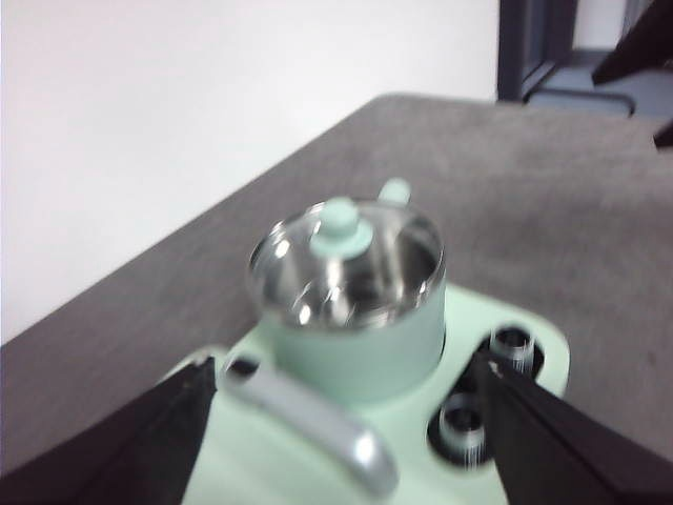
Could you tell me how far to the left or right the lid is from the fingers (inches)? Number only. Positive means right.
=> +0.1
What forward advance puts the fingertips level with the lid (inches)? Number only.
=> 9.7
